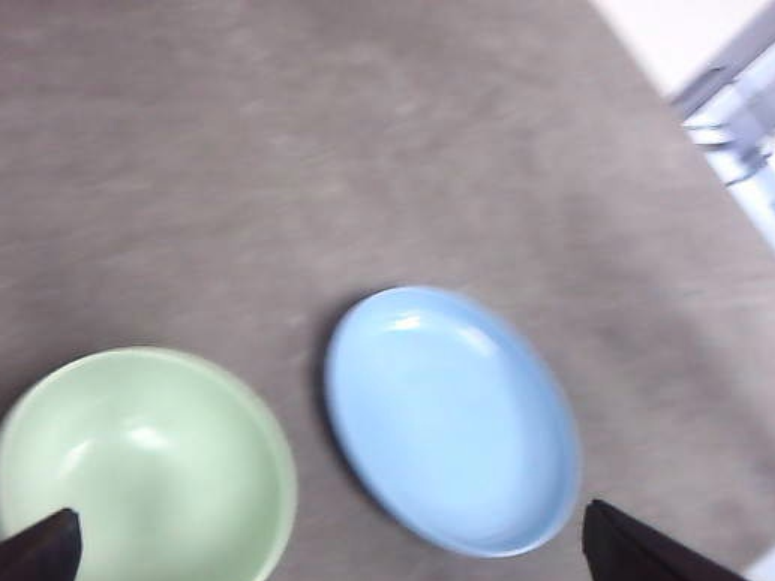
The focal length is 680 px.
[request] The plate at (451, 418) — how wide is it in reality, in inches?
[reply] roughly 7.9 in
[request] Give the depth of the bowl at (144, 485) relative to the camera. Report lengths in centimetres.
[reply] Approximately 36.4 cm.
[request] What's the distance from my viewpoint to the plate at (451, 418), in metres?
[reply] The plate at (451, 418) sits about 0.487 m away.
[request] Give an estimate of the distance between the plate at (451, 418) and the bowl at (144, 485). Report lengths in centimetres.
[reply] I'd say 22.4 cm.
